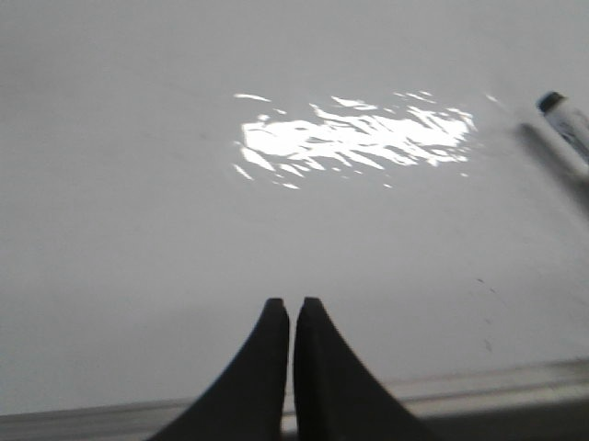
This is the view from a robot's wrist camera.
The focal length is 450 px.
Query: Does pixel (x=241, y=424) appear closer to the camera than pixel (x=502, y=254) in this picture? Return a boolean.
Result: true
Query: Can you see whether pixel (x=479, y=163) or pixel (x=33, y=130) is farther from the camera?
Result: pixel (x=479, y=163)
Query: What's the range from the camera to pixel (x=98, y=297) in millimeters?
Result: 193 mm
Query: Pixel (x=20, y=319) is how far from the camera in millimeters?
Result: 187 mm
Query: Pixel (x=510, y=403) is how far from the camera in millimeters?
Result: 208 mm
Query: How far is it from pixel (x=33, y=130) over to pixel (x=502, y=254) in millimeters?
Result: 233 mm
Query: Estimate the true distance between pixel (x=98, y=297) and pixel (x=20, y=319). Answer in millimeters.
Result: 31 mm
